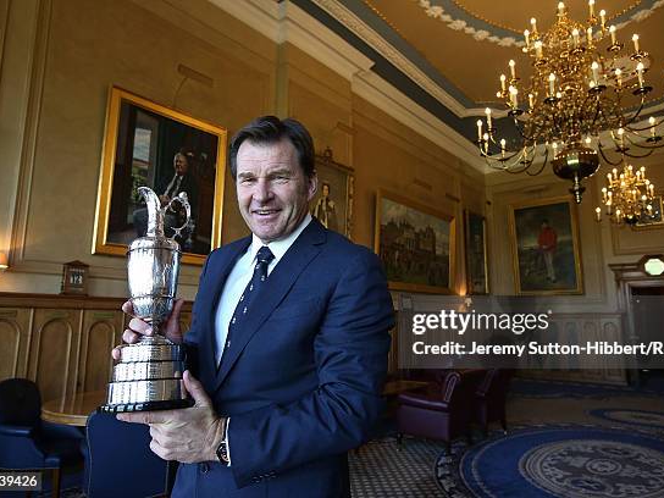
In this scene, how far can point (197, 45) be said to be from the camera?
18.1 feet

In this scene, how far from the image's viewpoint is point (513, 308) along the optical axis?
1205cm

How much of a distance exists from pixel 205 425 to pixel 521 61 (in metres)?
8.95

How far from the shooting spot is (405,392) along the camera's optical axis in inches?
224

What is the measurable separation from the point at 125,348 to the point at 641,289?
1358 cm

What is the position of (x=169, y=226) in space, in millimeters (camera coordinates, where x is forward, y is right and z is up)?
(4808, -1757, 244)

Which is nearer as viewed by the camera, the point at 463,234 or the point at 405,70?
the point at 405,70

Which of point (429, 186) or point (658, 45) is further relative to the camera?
point (429, 186)

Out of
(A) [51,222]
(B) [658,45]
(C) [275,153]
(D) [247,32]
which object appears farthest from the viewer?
(B) [658,45]

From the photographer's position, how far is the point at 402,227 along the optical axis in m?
9.00

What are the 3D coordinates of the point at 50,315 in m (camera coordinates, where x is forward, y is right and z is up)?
(4.03, -2.54, -0.60)

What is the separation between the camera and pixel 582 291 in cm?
1121

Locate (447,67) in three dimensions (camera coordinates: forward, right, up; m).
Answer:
(8.38, 2.16, 3.40)

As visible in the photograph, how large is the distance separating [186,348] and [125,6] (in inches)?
199

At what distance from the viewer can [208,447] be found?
91 centimetres

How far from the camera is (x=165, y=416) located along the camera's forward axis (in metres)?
0.88

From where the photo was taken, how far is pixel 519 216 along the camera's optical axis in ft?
40.2

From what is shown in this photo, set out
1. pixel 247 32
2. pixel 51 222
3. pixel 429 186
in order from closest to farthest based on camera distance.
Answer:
1. pixel 51 222
2. pixel 247 32
3. pixel 429 186

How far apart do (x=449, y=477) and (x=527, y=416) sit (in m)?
3.31

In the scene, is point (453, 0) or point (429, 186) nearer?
point (453, 0)

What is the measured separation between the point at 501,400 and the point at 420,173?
5.49 meters

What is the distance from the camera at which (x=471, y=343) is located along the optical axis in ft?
35.6

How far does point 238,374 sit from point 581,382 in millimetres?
11711
